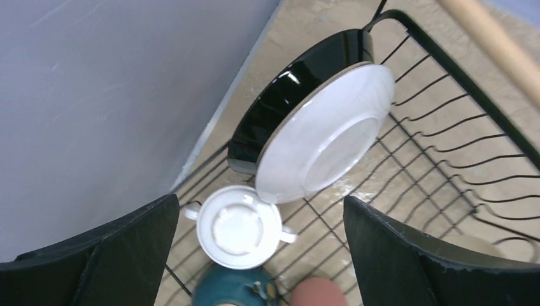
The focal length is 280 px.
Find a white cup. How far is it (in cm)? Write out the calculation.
Location: (241, 229)
Endpoints: (215, 191), (264, 262)
Size in the image = √((264 - 215)² + (262 - 191)²) = 86 px
Real size ≈ 10.7 cm
Depth = focal length · real size / size in the image = 280 · 10.7 / 86 = 34.8 cm
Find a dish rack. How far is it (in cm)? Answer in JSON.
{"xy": [445, 173], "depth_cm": 40.0}
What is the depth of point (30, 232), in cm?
21.1
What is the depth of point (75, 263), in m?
0.071
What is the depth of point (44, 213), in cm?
21.4
